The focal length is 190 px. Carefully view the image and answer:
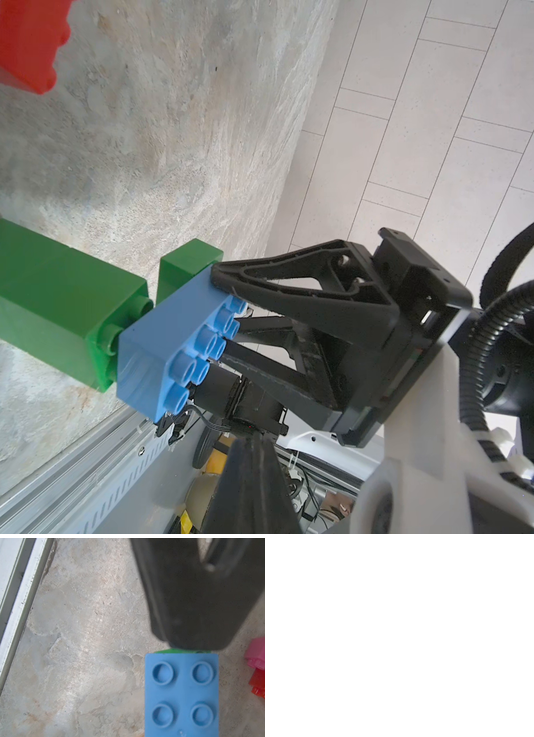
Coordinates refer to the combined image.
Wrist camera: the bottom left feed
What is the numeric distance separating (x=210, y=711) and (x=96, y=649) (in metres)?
0.138

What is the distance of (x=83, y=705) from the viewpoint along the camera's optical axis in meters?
0.193

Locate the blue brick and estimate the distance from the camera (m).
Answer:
(181,727), 0.079 m

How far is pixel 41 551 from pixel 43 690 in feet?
0.390

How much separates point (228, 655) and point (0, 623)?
0.212 meters

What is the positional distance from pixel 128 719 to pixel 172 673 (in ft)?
0.394

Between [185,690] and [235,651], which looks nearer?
[185,690]

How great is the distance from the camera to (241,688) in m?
0.169

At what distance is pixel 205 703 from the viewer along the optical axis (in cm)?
7.7

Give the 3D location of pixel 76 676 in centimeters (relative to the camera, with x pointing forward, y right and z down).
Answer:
(19.7, -4.9, 3.5)

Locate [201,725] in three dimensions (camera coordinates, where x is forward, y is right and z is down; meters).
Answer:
(0.075, 0.029, 0.034)

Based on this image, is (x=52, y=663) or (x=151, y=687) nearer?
(x=151, y=687)

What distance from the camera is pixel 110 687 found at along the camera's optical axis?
191 millimetres

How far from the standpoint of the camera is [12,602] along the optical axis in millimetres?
212

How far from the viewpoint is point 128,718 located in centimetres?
18.5

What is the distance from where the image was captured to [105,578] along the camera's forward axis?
0.200 metres

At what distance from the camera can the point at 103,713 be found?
0.189 meters

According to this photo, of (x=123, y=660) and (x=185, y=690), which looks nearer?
(x=185, y=690)
